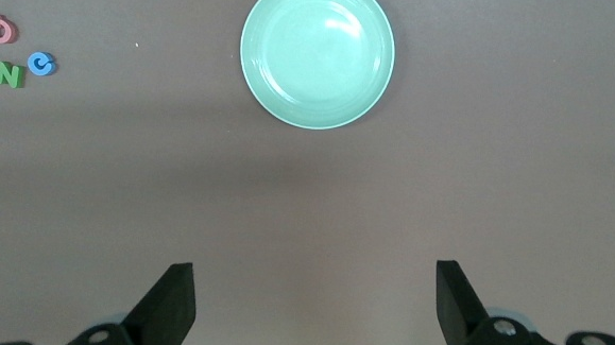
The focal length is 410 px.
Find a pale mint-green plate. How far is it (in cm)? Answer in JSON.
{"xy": [317, 42], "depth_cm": 54.3}
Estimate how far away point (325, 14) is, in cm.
53.6
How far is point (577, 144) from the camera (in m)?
0.563
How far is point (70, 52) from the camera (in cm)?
55.9
